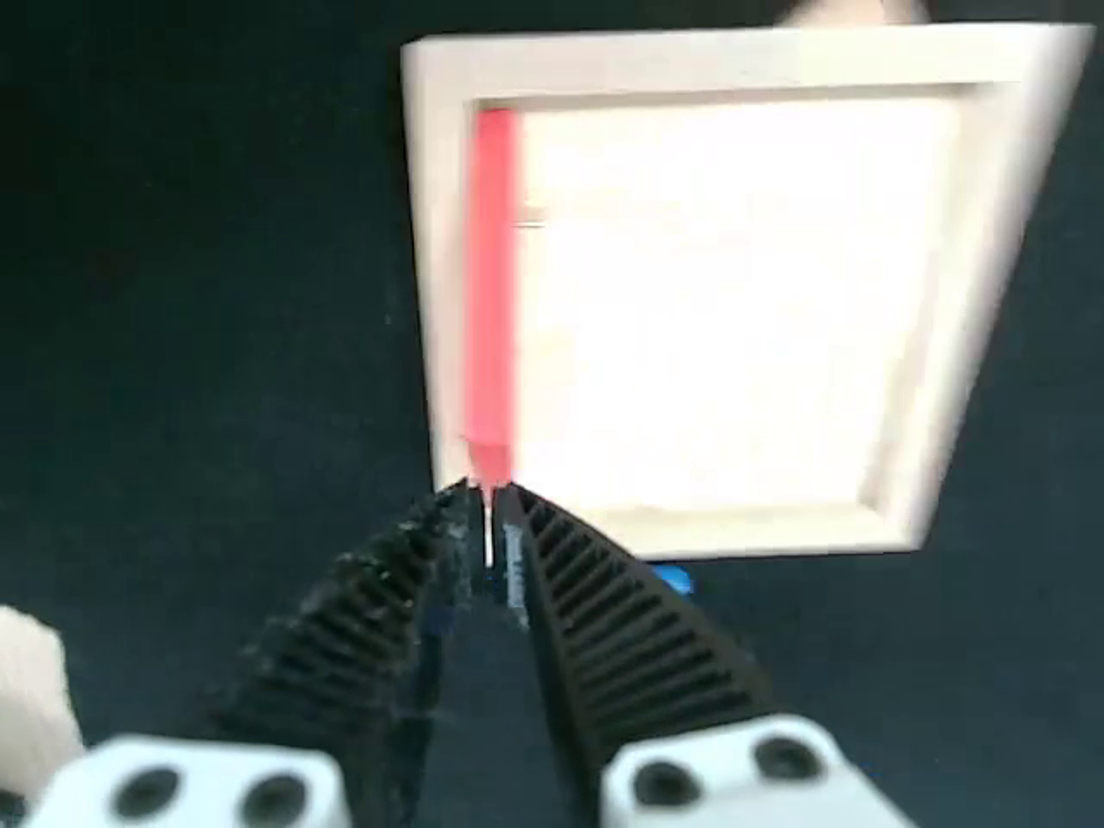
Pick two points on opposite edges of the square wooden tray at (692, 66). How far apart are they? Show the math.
True span ≈ 13.9 cm
Opposite edges: (420, 297), (1007, 274)
Apparent span = sqrt((1007 - 420)^2 + (297 - 274)^2) = 587 px
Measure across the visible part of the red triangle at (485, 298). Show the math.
True span ≈ 1.1 cm
Opposite edges: (464, 298), (514, 299)
Apparent span = sqrt((514 - 464)^2 + (299 - 298)^2) = 50 px
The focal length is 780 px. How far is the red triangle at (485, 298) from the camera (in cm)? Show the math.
Depth = focal length * true span / apparent span = 780 * 1.1 / 50 = 17.2 cm
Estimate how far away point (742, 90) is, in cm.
16.1
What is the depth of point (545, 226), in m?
0.171
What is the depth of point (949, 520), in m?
0.216
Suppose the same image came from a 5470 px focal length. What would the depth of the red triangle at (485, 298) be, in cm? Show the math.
Depth = focal length * true span / apparent span = 5470 * 1.1 / 50 = 120.3 cm
